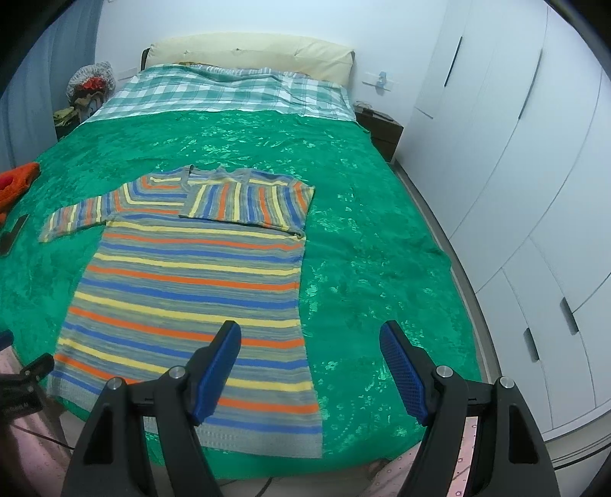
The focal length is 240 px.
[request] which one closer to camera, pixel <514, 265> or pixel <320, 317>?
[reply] pixel <320, 317>
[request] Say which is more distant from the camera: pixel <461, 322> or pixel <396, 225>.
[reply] pixel <396, 225>
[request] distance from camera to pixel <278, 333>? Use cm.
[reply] 28.4 cm
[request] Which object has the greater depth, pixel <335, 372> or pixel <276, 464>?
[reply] pixel <335, 372>
